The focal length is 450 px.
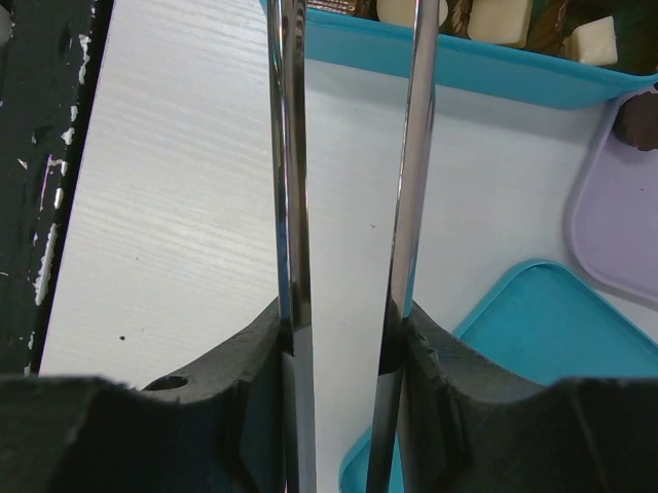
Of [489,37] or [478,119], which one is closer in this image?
[489,37]

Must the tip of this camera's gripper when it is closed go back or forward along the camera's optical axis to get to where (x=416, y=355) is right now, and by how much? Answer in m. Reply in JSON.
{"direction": "back", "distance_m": 0.057}

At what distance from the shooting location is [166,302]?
0.253 m

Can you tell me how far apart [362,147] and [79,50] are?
0.155m

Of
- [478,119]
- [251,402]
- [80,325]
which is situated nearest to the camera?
[251,402]

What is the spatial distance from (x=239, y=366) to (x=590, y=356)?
239 mm

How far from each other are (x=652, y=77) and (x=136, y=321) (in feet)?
0.910

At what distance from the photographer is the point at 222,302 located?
25.2 centimetres

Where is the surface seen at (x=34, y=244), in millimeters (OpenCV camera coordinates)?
(-161, -1, 249)

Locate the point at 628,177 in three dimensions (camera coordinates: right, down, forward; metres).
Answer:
(0.164, -0.038, 0.234)

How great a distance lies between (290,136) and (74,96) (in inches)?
7.73

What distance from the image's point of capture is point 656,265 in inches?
9.46

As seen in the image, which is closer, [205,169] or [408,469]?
[408,469]

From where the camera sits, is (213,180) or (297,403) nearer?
(297,403)

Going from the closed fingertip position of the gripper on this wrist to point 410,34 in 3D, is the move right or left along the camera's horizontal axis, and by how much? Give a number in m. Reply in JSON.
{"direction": "right", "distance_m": 0.028}

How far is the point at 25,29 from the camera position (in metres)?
0.234

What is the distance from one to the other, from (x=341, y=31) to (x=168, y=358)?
0.196 metres

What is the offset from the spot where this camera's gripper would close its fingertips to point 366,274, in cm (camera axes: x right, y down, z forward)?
(1.6, -0.2, 9.8)

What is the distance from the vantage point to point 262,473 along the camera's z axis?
86 mm

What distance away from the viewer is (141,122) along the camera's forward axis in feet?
0.788

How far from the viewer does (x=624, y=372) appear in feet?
0.818

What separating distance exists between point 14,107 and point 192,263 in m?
0.122

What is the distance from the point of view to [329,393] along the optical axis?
25.8 cm

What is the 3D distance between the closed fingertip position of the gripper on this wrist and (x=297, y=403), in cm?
4.8

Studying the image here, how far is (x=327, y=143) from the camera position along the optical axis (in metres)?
0.239

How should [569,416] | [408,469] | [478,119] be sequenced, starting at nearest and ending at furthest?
[569,416]
[408,469]
[478,119]

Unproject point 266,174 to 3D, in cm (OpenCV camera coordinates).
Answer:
(-3.3, -3.9, 24.2)
